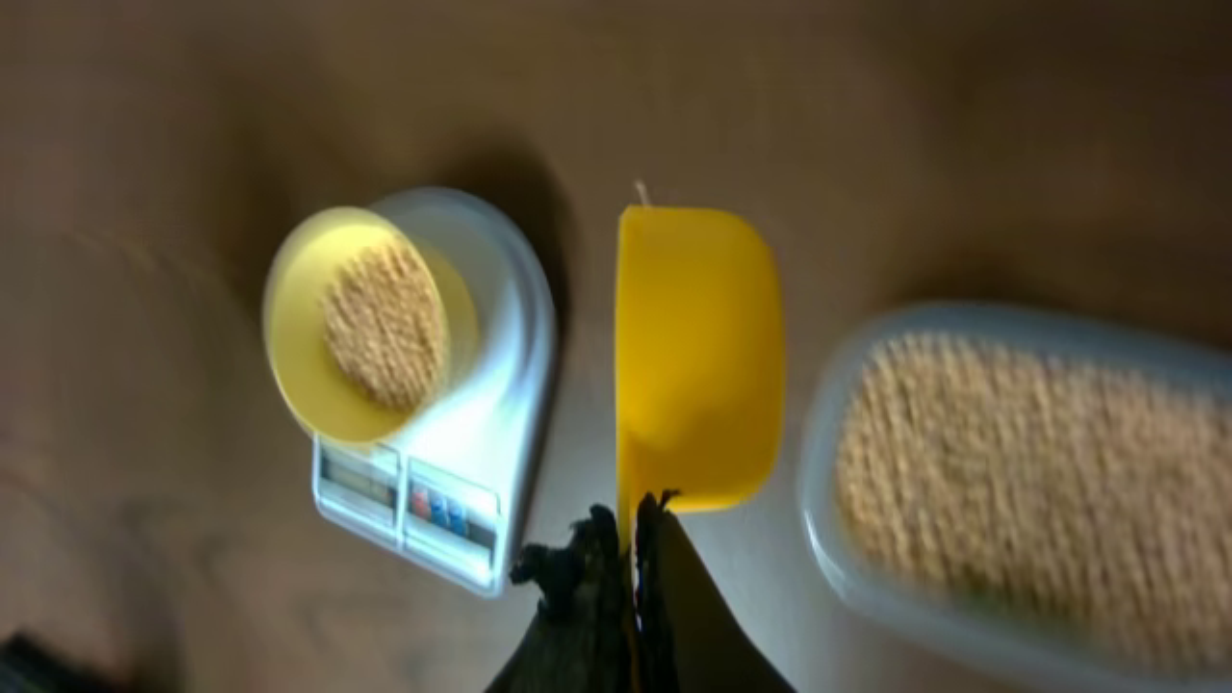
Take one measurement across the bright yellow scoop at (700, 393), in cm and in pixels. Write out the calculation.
Physical size ≈ 5.5 cm
Opposite edges: (700, 210), (700, 509)
Size in pixels = 509 - 210 = 299 px
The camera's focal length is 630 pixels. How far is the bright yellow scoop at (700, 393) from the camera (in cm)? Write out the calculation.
Depth = focal length × physical size / size in pixels = 630 × 5.5 / 299 = 11.6 cm
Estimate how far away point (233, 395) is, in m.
0.466
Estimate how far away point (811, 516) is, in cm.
24.7
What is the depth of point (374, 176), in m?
0.407
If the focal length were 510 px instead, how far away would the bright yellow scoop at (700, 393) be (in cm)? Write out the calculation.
Depth = focal length × physical size / size in pixels = 510 × 5.5 / 299 = 9.4 cm
